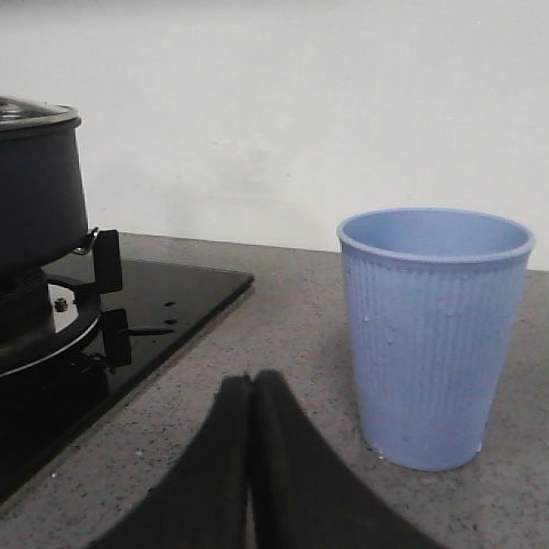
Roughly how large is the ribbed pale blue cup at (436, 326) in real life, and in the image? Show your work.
Actual size ≈ 12.2 cm
Opposite edges: (436, 208), (436, 469)
Size in pixels = 469 − 208 = 261 px
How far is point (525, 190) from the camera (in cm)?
48.8
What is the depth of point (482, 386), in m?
0.235
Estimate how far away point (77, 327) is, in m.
0.388
